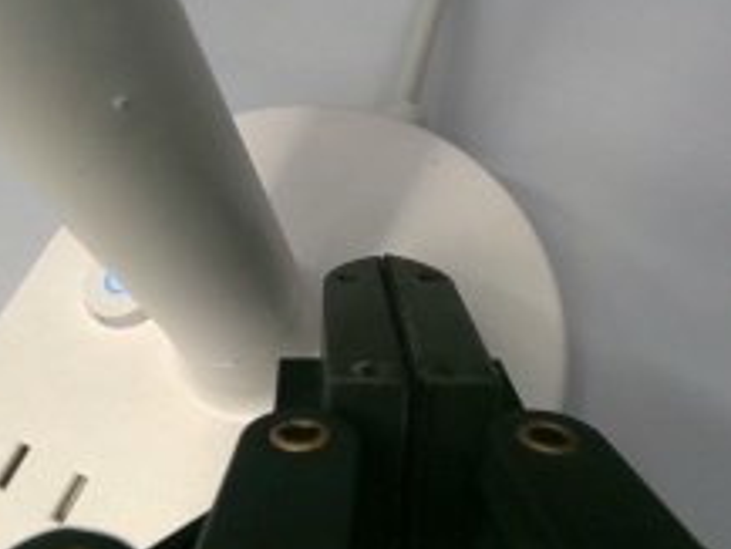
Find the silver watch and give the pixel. Can't see any silver watch
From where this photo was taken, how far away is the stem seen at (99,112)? 60 millimetres
